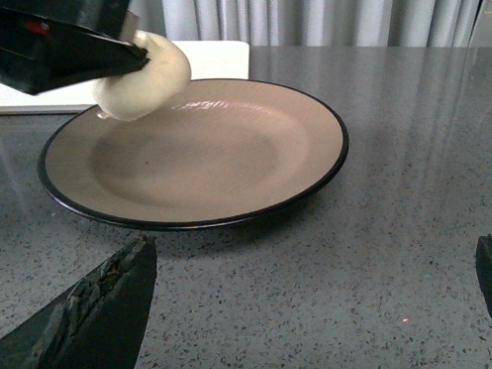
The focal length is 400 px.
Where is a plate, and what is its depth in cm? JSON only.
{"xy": [234, 149], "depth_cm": 34.1}
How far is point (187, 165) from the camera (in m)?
0.327
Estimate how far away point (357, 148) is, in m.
0.385
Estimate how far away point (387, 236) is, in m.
0.273
